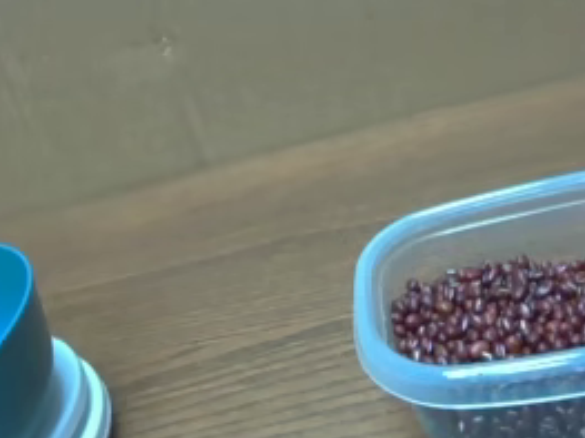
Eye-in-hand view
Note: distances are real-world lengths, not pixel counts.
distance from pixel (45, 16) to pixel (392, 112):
12.1 in
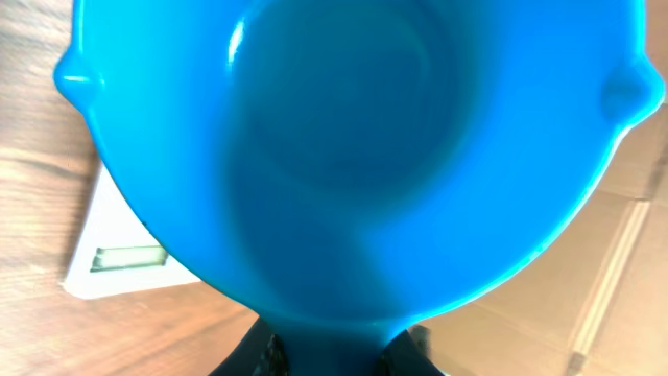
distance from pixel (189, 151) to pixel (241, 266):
1.4 in
